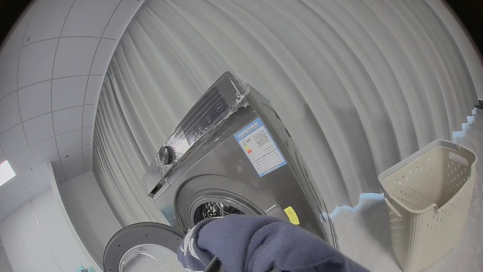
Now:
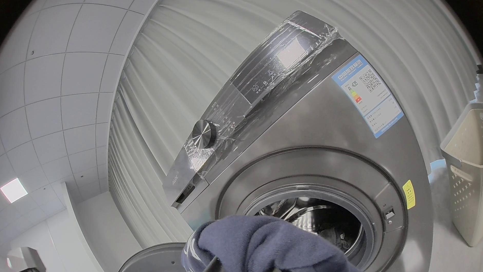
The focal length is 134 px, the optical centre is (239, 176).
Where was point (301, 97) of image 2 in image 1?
[216, 145]
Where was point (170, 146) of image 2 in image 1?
[152, 137]
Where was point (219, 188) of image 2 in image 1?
[176, 189]
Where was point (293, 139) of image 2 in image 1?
[212, 169]
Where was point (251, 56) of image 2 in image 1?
[192, 109]
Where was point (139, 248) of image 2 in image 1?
[120, 227]
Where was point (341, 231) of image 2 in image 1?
hidden
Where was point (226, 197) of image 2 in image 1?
[181, 195]
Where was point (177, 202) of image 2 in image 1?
[152, 193]
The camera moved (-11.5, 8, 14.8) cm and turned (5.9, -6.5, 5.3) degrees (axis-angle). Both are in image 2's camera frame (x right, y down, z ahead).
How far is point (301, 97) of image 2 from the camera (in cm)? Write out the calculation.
Same point in image 1: (216, 145)
Lens distortion: too large to triangulate
Depth ≈ 17.0 cm
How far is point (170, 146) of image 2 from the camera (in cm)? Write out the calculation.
Same point in image 1: (152, 137)
Lens distortion: too large to triangulate
Depth ≈ 107.8 cm
